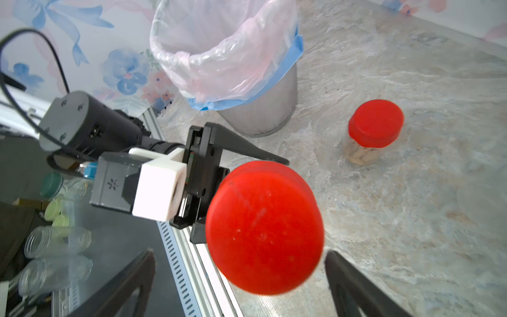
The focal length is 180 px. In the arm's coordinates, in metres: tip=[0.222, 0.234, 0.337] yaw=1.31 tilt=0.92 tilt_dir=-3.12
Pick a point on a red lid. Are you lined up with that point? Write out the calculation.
Red lid: pixel (375, 122)
Where the gripper would land if lowered vertically: (243, 259)
Offset right in the picture ≈ 0.151 m
Offset up in the picture ≈ 0.170 m
Picture right, in the arm's axes = (cos(yaw), sin(yaw)) = (cos(1.31), sin(1.31)) = (0.258, 0.966)
Picture up, in the arm's axes = (-sin(yaw), cos(yaw)) = (-0.966, 0.258)
Move = offset right × picture right + offset up × picture up = 0.151 × (0.258, 0.966) + 0.170 × (-0.966, 0.258) = (-0.125, 0.190) m
Goal = tip + move = (0.222, 0.234) + (-0.125, 0.190) = (0.097, 0.424) m
Length of the move = √((-0.125)² + 0.190²) = 0.227 m
Lined up (within 0.02 m)? 0.227 ≥ 0.02, so no
